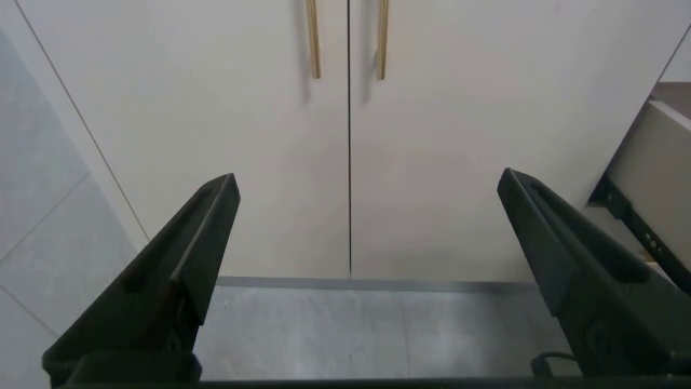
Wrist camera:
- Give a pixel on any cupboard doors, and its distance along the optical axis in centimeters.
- column 348, row 108, 47.9 centimeters
